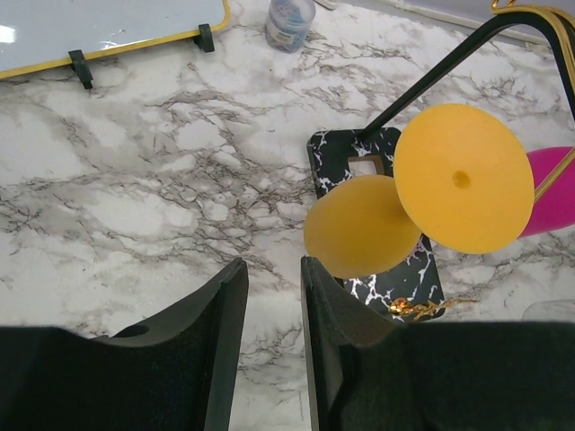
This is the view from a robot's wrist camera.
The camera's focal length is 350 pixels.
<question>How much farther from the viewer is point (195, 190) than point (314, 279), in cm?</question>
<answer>30.2 cm</answer>
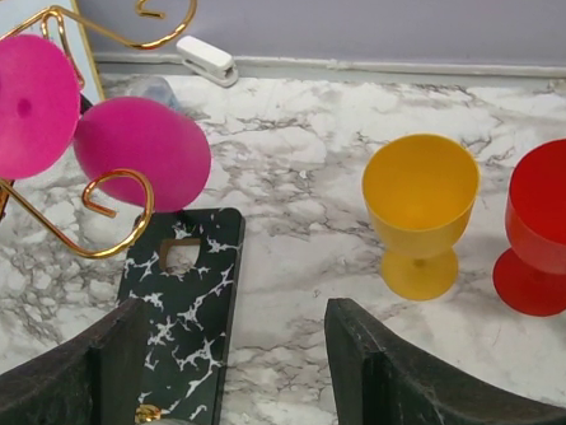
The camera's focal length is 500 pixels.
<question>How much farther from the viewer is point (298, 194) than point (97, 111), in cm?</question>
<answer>27.0 cm</answer>
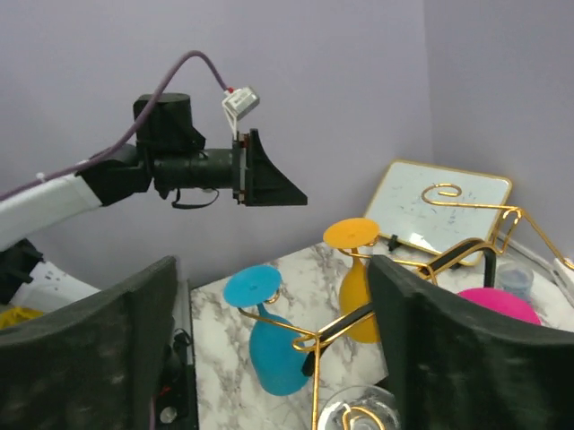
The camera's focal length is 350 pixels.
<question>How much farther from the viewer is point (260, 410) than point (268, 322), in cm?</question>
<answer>17.3 cm</answer>
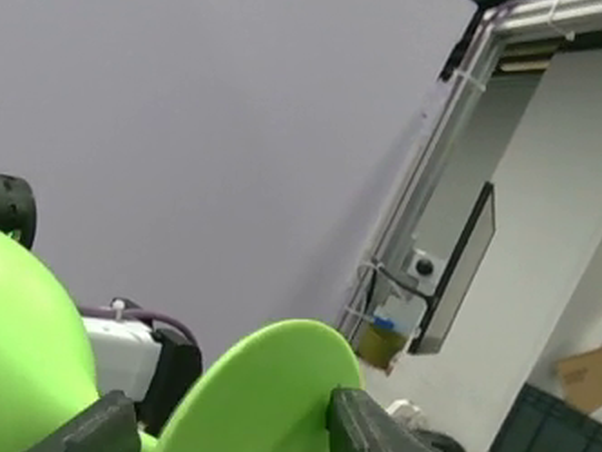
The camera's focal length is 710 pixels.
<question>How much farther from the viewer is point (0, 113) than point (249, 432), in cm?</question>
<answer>63.0 cm</answer>
